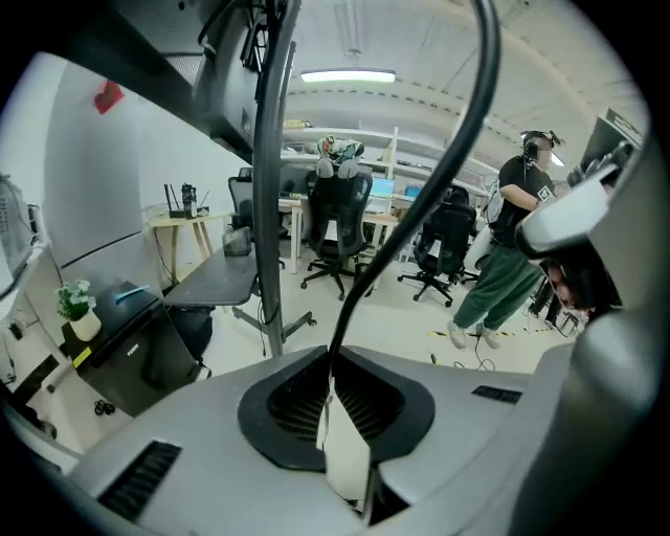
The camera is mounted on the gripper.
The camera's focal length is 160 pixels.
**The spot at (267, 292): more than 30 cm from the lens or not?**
Yes

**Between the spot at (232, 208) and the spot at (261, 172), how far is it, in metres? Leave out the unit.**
1.737

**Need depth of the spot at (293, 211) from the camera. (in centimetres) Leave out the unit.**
146.1

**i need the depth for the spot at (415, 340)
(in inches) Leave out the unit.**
40.9

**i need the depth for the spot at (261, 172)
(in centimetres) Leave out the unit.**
31.6

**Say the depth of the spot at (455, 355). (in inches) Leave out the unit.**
36.0

